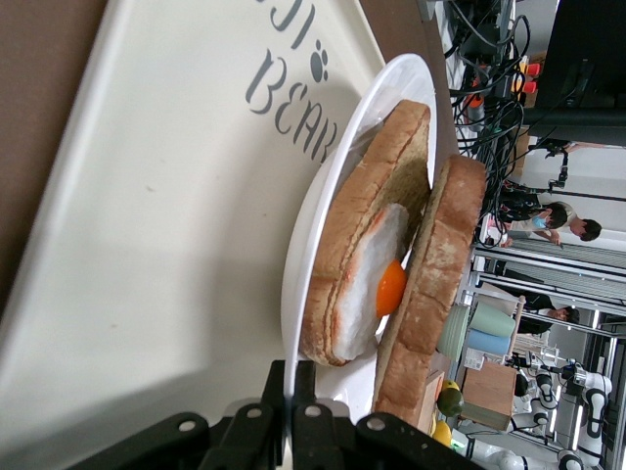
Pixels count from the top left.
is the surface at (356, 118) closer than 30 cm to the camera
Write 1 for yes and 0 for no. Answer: 1
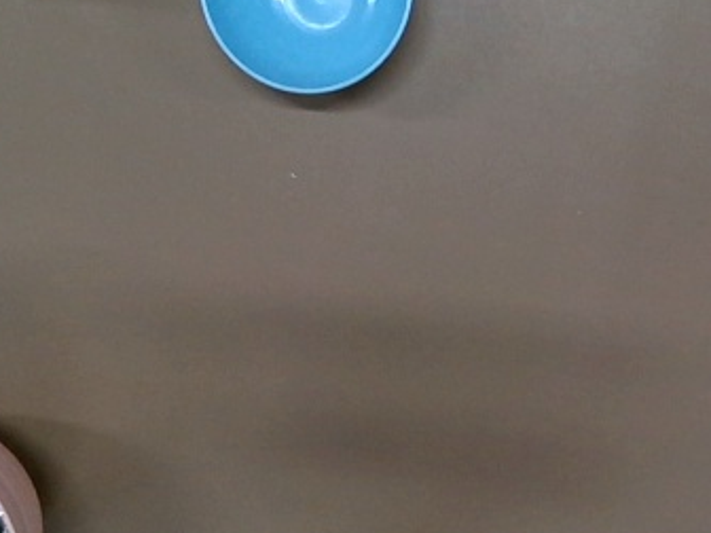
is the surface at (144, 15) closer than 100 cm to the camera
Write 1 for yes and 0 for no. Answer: 1
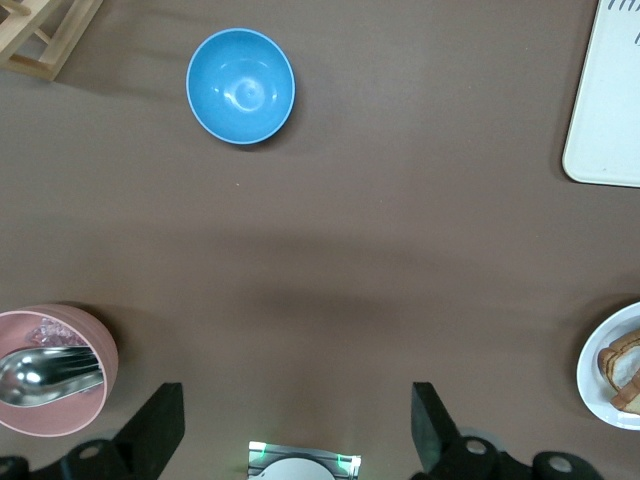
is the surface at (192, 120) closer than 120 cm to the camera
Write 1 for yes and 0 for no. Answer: 1
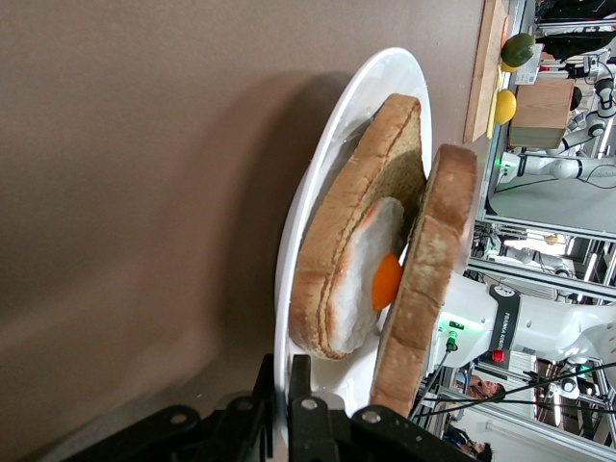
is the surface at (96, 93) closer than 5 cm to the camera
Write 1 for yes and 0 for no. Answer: 0
